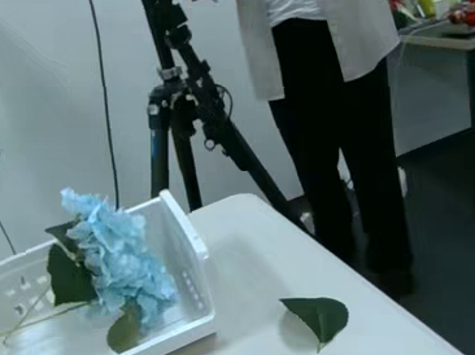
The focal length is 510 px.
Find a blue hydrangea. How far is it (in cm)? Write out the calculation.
Pixel: (117, 254)
Endpoints: (90, 195), (151, 325)
Span in pixels = √((151 − 90)² + (325 − 195)²) = 144 px
Real span ≈ 19.4 cm
Distance from the camera = focal length × real span / span in pixels = 510 × 19.4 / 144 = 68.7 cm
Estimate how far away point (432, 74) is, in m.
2.598
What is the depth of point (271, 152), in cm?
253.2
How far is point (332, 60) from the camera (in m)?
1.393
